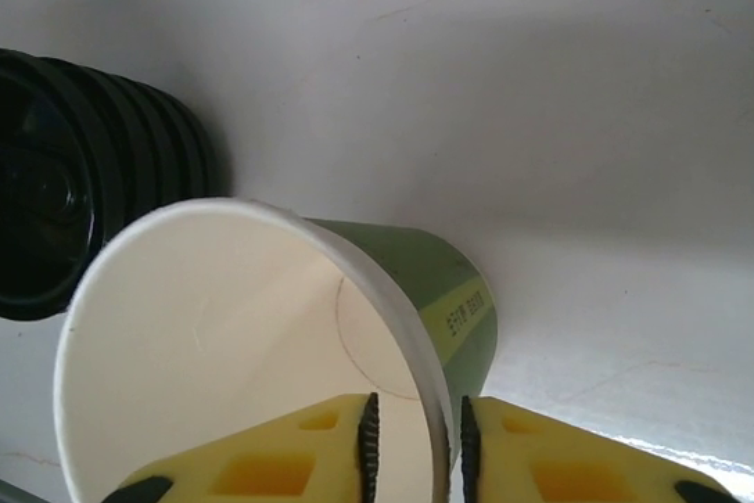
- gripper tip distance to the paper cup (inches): 3.1
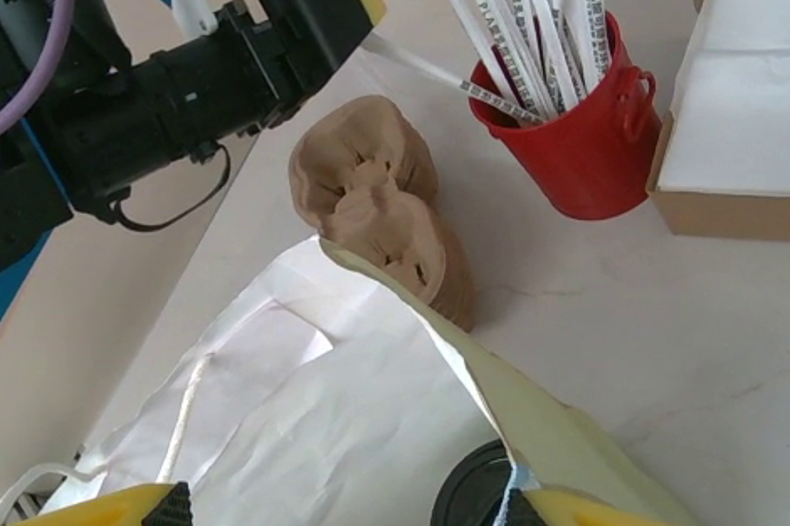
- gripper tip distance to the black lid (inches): 8.9
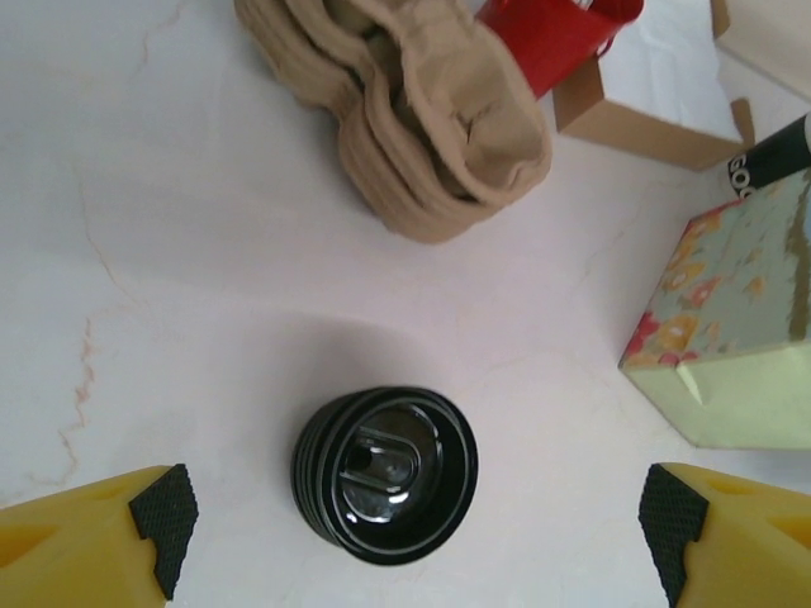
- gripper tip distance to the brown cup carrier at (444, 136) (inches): 8.1
